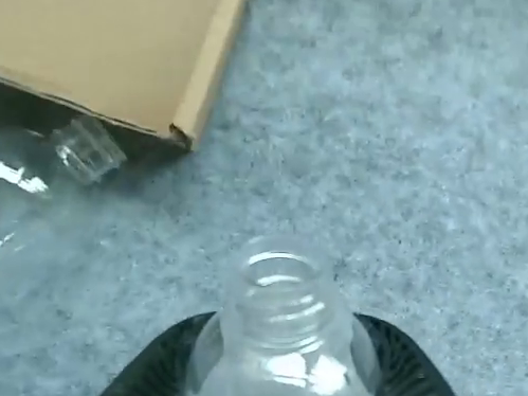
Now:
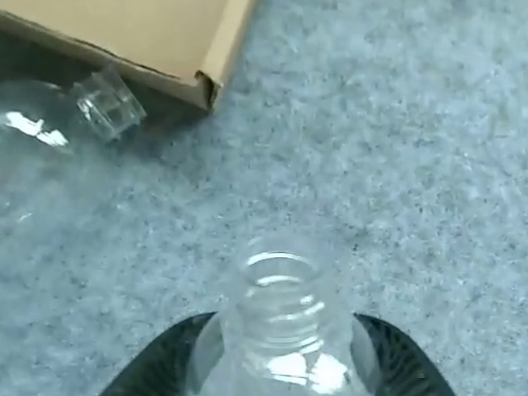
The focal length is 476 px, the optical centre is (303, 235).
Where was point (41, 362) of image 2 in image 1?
[29, 391]
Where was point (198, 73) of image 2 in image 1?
[171, 126]
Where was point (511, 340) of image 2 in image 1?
[488, 366]
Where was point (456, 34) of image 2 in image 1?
[433, 69]
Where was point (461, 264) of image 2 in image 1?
[439, 293]
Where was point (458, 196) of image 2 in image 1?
[436, 228]
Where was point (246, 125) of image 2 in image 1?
[225, 161]
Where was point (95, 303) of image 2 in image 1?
[80, 335]
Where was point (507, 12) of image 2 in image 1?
[484, 46]
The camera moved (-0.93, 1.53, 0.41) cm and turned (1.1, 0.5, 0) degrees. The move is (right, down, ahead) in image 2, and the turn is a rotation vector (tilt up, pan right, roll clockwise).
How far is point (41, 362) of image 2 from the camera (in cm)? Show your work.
In image 1: (29, 391)
Lens distortion: small
Without the rotation = (29, 391) rotated by (-1.1, -0.5, 0) degrees = (22, 402)
Parallax in y = 402 − 362 = 40 px
Pixels from centre = 402 − 235 = 167 px
Depth = (focal length × move down − pixels from centre × move ahead) ÷ parallax = (476 × 1.53 − 167 × 0.41) ÷ 40 = (728.28 − 68.47) ÷ 40 = 659.81 ÷ 40 = 16.5 cm
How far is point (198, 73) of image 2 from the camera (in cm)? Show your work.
In image 1: (171, 126)
Lens distortion: small
Without the rotation = (171, 126) rotated by (-1.1, -0.5, 0) degrees = (167, 135)
Parallax in y = 135 − 73 = 62 px
Pixels from centre = 135 − 235 = -100 px
Depth = (focal length × move down − pixels from centre × move ahead) ÷ parallax = (476 × 1.53 − (-100) × 0.41) ÷ 62 = (728.28 − (-41)) ÷ 62 = 769.28 ÷ 62 = 12.4 cm
